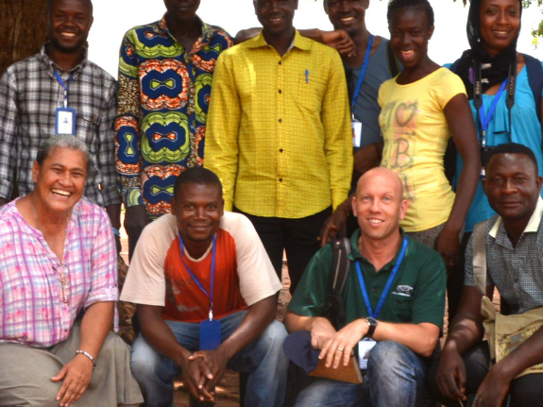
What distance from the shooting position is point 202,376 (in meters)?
4.44

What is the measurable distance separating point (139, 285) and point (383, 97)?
1.45 meters

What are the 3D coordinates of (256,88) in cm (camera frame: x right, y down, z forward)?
(-7, -56, 509)

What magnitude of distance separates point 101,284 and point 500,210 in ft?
5.69

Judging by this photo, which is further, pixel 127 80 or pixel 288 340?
pixel 127 80

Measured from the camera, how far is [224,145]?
510 centimetres

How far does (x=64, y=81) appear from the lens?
201 inches

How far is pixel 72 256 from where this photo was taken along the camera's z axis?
180 inches

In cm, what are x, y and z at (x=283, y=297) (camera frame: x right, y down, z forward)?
(12, 95, 1065)

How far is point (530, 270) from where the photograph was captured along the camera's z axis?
4484 mm

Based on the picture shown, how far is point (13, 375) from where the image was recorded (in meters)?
4.30

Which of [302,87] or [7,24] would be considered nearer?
[302,87]

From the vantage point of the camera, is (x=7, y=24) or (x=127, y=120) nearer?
(x=127, y=120)

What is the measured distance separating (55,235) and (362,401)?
151cm

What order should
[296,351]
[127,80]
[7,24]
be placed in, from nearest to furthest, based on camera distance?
[296,351], [127,80], [7,24]

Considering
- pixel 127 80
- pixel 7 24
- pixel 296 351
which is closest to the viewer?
pixel 296 351

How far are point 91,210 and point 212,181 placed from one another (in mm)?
588

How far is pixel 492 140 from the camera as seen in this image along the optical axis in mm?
4750

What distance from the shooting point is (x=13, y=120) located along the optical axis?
5.00m

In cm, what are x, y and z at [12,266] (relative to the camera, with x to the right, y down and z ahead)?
(-111, 27, 440)

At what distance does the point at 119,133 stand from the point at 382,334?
5.56ft

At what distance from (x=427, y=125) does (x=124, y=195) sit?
5.01 feet

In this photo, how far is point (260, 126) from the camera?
5.09 m
